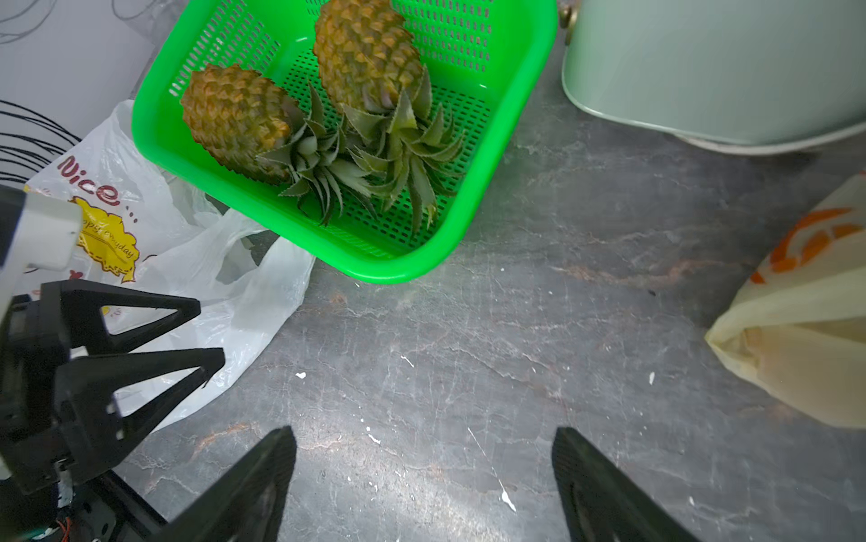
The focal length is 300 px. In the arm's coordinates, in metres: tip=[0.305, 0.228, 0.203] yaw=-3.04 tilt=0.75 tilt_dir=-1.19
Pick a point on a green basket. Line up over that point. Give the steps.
Green basket: at (485, 42)
Going straight down, the gripper lands at: (478, 384)
Gap right in the picture ≈ 0.022 m
Gap up in the picture ≈ 0.299 m
Picture right, in the arm's axes = (cos(yaw), sin(yaw)) = (cos(-3.04), sin(-3.04)) = (-0.995, -0.101)
Picture up, in the arm's axes = (-sin(yaw), cos(yaw)) = (0.101, -0.995)
Move = gap right × picture right + gap up × picture up = 0.022 × (-0.995, -0.101) + 0.299 × (0.101, -0.995) = (0.008, -0.300) m
Target = tip + move = (0.305, 0.228) + (0.008, -0.300) = (0.313, -0.072) m
Length of the move = √(0.008² + (-0.300)²) = 0.300 m
Lined up before the move (within 0.02 m)? 0.300 ≥ 0.02, so no
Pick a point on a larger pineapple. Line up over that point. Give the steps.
Larger pineapple: at (374, 76)
Going straight down, the gripper lands at: (478, 384)
Gap right in the picture ≈ -0.070 m
Gap up in the picture ≈ 0.237 m
Picture right, in the arm's axes = (cos(yaw), sin(yaw)) = (cos(-3.04), sin(-3.04)) = (-0.995, -0.101)
Picture up, in the arm's axes = (-sin(yaw), cos(yaw)) = (0.101, -0.995)
Move = gap right × picture right + gap up × picture up = -0.070 × (-0.995, -0.101) + 0.237 × (0.101, -0.995) = (0.094, -0.229) m
Target = tip + move = (0.305, 0.228) + (0.094, -0.229) = (0.399, -0.001) m
Length of the move = √(0.094² + (-0.229)²) = 0.248 m
Lined up before the move (within 0.02 m)? 0.248 ≥ 0.02, so no
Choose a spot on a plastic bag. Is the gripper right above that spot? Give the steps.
Plastic bag: at (158, 241)
Going straight down, the gripper lands at: (478, 384)
Gap right in the picture ≈ -0.369 m
Gap up in the picture ≈ 0.143 m
Picture right, in the arm's axes = (cos(yaw), sin(yaw)) = (cos(-3.04), sin(-3.04)) = (-0.995, -0.101)
Picture up, in the arm's axes = (-sin(yaw), cos(yaw)) = (0.101, -0.995)
Move = gap right × picture right + gap up × picture up = -0.369 × (-0.995, -0.101) + 0.143 × (0.101, -0.995) = (0.382, -0.105) m
Target = tip + move = (0.305, 0.228) + (0.382, -0.105) = (0.687, 0.123) m
Length of the move = √(0.382² + (-0.105)²) = 0.396 m
Lined up (within 0.02 m)? 0.396 ≥ 0.02, so no
